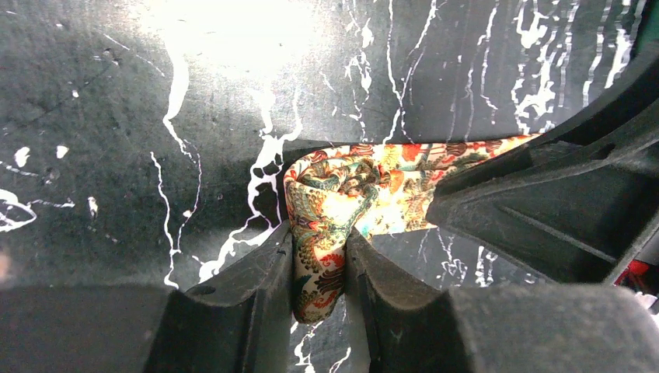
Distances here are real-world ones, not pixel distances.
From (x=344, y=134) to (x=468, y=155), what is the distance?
83 mm

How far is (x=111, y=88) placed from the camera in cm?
12.7

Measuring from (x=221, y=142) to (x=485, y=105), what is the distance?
0.176 meters

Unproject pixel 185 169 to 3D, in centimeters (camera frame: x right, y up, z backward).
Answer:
(-6.1, 0.9, -14.8)

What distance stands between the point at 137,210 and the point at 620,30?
37.6 centimetres

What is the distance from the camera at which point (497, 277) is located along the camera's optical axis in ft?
1.007

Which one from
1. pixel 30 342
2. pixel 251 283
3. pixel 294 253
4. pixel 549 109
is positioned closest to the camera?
pixel 30 342

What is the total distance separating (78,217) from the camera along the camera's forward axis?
5.32 inches

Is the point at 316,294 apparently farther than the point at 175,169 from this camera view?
No

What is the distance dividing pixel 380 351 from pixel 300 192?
62 millimetres

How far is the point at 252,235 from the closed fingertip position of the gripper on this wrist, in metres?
0.043

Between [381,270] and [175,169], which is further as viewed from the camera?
[175,169]

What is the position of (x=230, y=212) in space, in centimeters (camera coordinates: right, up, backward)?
(-4.6, -1.1, -16.5)

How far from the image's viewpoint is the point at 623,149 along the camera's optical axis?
11.8 cm

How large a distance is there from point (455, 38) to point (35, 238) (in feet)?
0.751

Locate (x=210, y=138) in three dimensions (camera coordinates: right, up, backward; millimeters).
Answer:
(-50, 23, -149)

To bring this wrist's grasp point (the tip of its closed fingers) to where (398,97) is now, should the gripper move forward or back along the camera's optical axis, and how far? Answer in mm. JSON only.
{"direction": "forward", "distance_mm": 41}

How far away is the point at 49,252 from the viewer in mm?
134

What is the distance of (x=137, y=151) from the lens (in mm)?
137

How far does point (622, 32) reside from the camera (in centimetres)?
27.5

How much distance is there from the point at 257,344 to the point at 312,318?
0.066 meters

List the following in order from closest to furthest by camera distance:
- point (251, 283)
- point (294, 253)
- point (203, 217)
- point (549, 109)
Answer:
point (251, 283)
point (294, 253)
point (203, 217)
point (549, 109)

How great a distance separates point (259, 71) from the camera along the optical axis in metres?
0.150

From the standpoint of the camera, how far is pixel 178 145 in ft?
0.473

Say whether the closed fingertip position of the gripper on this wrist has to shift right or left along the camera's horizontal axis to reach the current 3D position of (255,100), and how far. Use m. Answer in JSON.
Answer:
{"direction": "left", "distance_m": 0.029}

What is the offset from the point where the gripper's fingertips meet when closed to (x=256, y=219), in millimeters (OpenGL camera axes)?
(-32, 2, -23)

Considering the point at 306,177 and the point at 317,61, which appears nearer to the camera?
the point at 306,177
